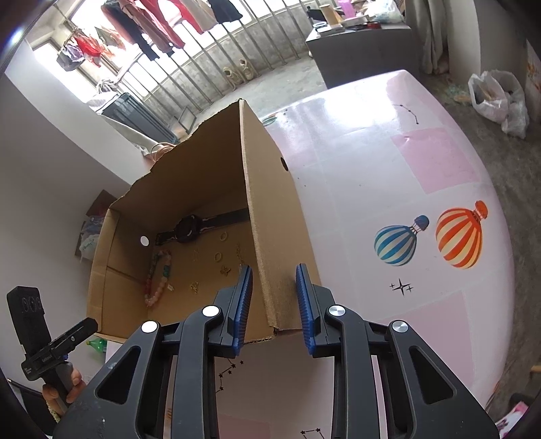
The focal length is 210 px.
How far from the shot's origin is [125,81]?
1316mm

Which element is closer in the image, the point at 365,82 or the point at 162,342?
the point at 162,342

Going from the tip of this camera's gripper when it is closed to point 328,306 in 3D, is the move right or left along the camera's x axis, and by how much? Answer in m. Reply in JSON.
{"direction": "right", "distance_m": 0.023}

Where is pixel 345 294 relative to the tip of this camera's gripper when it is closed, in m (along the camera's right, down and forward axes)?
(0.055, 0.022, 0.019)

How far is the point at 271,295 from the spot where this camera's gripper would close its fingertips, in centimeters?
4.1

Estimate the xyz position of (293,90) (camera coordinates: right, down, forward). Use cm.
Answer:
(15.1, -98.1, 131.9)

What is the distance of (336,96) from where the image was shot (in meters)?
0.268

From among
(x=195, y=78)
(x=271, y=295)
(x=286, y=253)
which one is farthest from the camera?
(x=195, y=78)

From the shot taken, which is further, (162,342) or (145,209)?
(145,209)

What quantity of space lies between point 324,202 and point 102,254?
293mm

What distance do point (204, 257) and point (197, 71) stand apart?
2133 millimetres

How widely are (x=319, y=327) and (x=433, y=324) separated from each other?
11.3cm

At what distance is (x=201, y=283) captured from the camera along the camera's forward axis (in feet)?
0.755

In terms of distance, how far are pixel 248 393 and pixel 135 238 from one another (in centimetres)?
27.3

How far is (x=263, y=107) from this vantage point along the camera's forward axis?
1392 mm

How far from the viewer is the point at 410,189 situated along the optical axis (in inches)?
6.24

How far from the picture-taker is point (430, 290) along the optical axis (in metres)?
0.117

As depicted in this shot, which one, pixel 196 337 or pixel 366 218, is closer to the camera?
pixel 196 337

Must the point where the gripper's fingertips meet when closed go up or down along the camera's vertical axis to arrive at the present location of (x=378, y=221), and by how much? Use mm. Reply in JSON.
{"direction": "up", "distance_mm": 36}

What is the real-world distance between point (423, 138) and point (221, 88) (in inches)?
86.78

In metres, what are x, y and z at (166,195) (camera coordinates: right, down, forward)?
(-0.145, -0.035, 0.251)

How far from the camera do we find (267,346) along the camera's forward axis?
158 millimetres

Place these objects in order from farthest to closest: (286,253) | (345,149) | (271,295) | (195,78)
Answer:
1. (195,78)
2. (345,149)
3. (286,253)
4. (271,295)

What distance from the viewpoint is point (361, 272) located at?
150 millimetres

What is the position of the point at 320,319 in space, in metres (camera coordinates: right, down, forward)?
(0.019, 0.040, 0.075)

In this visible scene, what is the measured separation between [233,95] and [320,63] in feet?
3.933

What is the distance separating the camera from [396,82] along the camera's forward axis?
0.762 ft
